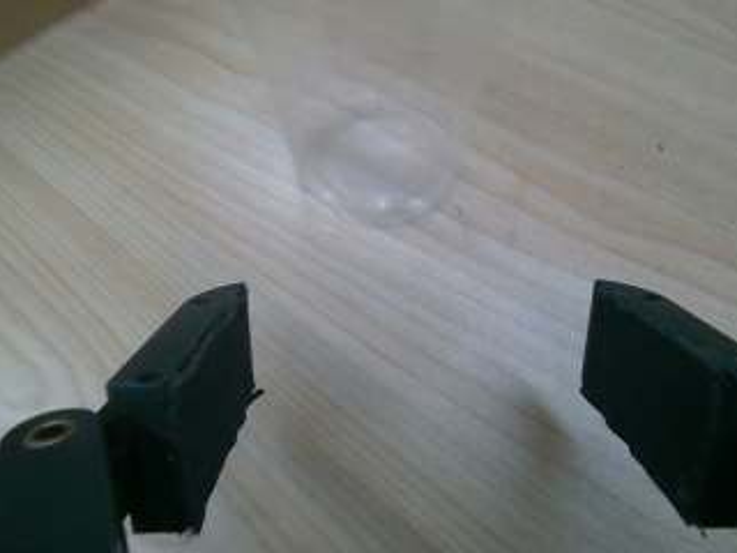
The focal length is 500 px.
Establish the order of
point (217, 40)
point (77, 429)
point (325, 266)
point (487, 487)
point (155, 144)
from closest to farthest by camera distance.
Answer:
point (77, 429) < point (487, 487) < point (325, 266) < point (155, 144) < point (217, 40)

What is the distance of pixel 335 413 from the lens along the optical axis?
0.379ft

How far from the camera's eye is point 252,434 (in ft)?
0.373

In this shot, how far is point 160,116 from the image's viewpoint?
0.541 feet

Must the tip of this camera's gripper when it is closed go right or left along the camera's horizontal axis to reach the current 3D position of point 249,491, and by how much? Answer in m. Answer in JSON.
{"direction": "left", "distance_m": 0.036}

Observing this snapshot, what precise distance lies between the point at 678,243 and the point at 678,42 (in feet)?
0.289

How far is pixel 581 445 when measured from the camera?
0.110 meters

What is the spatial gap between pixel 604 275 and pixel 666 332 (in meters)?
0.063

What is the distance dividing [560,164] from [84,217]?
141 millimetres

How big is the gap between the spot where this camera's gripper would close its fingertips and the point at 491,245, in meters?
0.037

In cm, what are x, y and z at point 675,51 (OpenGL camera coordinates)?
(10.8, 7.9, -17.3)

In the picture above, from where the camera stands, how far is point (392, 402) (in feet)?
0.382

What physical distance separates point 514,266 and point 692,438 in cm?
7.2

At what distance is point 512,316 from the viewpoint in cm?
12.6

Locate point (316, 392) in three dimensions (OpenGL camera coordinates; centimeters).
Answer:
(-1.2, -2.7, -11.8)

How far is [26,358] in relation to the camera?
0.409 ft

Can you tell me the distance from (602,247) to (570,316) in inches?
0.95

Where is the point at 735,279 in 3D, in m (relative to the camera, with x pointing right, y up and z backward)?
(0.096, -0.001, -0.129)

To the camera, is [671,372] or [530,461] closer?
[671,372]

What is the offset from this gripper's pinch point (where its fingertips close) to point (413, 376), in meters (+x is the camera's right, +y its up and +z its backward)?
(0.000, -0.017, -0.007)

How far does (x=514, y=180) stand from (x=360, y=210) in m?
0.047

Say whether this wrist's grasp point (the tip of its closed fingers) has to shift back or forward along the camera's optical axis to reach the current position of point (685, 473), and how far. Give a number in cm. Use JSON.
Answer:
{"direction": "back", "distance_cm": 4.5}

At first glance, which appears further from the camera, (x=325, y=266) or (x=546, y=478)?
(x=325, y=266)

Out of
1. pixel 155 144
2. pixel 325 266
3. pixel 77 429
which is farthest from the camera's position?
pixel 155 144

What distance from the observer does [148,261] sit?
138 mm

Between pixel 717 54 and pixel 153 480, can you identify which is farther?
pixel 717 54

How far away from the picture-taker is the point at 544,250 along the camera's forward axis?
13.5cm
